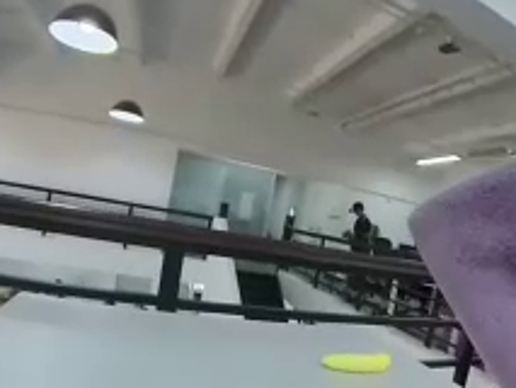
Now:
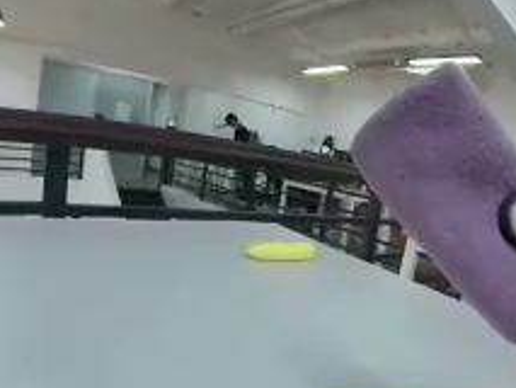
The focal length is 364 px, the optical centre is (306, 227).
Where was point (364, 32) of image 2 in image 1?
[475, 122]
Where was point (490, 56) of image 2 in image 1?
out of view
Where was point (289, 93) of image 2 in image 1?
[404, 183]
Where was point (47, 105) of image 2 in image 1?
[179, 194]
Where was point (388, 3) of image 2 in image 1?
[495, 92]
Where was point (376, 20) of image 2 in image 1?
[485, 109]
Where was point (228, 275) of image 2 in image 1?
[300, 382]
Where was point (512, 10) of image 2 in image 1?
out of view
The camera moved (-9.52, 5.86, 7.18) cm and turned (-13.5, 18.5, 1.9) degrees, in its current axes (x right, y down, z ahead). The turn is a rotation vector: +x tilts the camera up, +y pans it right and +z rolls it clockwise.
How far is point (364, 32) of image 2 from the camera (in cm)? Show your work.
Match in image 1: (475, 122)
Lens distortion: too large to triangulate
Depth ≈ 579.9 cm
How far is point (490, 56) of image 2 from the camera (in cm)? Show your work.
Match in image 1: out of view, so can't triangulate
Depth ≈ 501.9 cm
